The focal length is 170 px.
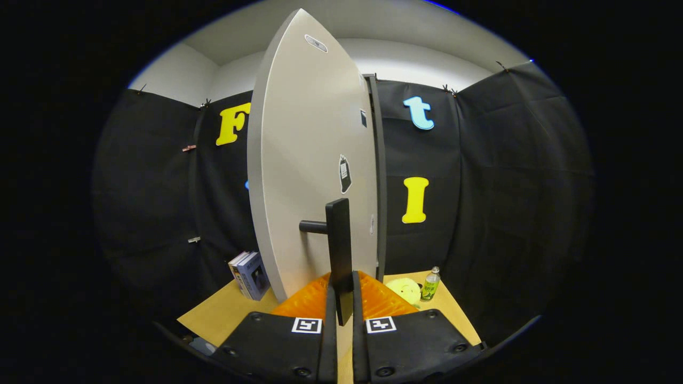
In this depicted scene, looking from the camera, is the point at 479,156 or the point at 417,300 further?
the point at 479,156

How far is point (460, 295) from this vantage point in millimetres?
861

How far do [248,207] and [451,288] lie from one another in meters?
1.532

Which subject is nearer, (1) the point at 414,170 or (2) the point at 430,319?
(2) the point at 430,319

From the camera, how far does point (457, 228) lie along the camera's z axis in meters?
1.042

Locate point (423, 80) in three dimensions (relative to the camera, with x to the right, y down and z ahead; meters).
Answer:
(0.604, -1.059, 0.948)

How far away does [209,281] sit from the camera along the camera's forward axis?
0.767 m

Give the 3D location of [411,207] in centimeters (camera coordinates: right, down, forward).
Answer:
(41.7, 6.4, 106.0)

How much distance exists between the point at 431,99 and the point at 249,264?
1577 mm

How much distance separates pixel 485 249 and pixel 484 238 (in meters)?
0.078

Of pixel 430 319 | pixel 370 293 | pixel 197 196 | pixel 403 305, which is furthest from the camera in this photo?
pixel 197 196

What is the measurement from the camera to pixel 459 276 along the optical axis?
3.076 ft

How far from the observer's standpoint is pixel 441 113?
3.149 ft

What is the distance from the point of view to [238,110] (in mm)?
829

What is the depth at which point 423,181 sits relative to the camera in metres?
1.032

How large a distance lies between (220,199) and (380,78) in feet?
4.651

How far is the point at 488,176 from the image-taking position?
784mm

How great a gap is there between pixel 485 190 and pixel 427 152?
47.3cm

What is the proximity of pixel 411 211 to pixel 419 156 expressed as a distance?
1.329ft

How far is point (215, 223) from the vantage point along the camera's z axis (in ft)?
2.845

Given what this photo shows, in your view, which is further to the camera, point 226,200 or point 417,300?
point 226,200

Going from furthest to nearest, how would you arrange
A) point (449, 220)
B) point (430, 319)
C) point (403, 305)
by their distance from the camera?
point (449, 220), point (403, 305), point (430, 319)

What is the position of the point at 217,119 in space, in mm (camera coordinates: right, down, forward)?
(-872, -623, 827)
